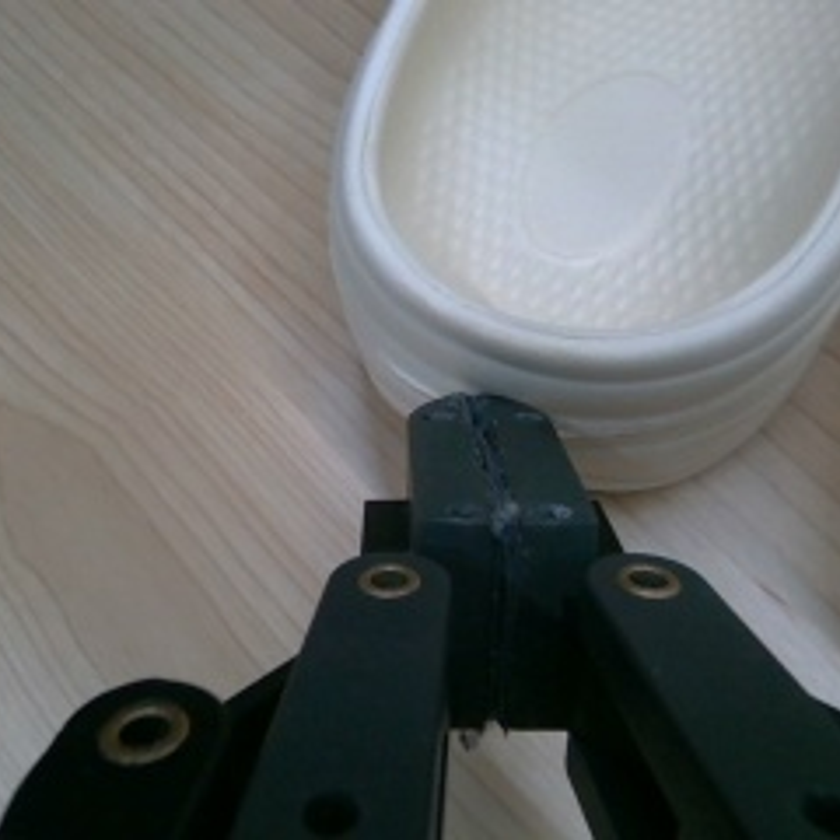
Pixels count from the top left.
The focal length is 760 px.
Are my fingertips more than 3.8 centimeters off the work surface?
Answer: no
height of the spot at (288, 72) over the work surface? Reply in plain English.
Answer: It's 0.0 centimeters up.
